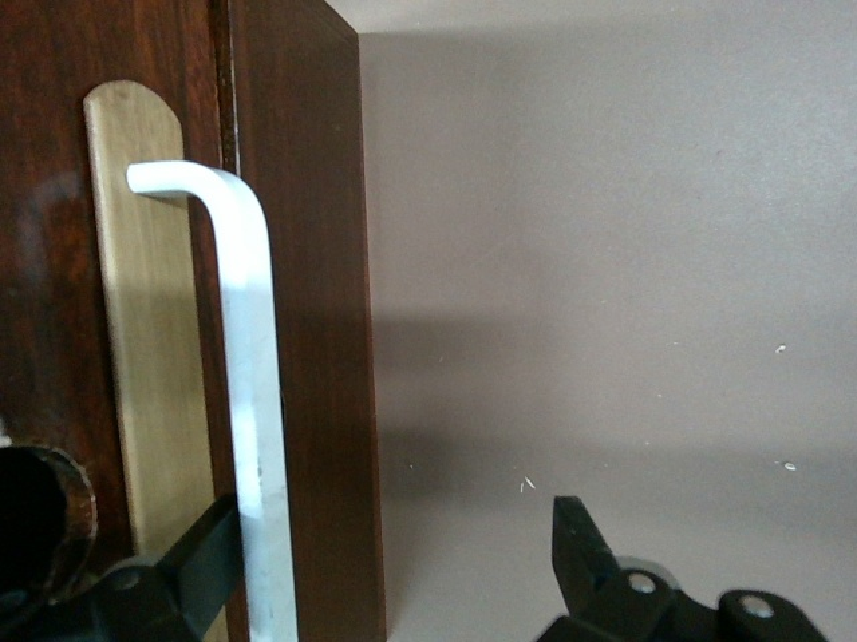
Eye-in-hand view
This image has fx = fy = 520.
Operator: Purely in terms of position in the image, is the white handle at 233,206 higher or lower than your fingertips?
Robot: higher
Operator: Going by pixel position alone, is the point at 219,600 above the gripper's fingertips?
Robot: no
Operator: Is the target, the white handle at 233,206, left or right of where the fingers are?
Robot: left
